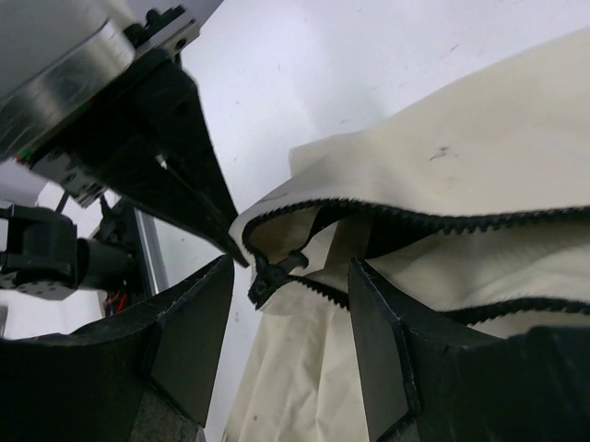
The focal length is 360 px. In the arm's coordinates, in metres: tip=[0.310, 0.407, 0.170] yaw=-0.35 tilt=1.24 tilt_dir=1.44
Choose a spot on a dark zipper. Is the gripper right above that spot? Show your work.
Dark zipper: pixel (273, 275)
Where the gripper would land: (406, 294)
Gap right in the picture ≈ -0.028 m
Gap up in the picture ≈ 0.001 m
Picture right, in the arm's axes = (cos(yaw), sin(yaw)) = (cos(-0.35), sin(-0.35)) = (0.939, -0.343)
Picture up, in the arm's axes = (-sin(yaw), cos(yaw)) = (0.343, 0.939)
Move = gap right · picture right + gap up · picture up = -0.028 · (0.939, -0.343) + 0.001 · (0.343, 0.939) = (-0.026, 0.011) m
New position = tip + move = (0.310, 0.407) + (-0.026, 0.011) = (0.284, 0.418) m
Length of the move = √((-0.026)² + 0.011²) = 0.028 m
Lined up (within 0.02 m)? 0.028 ≥ 0.02, so no
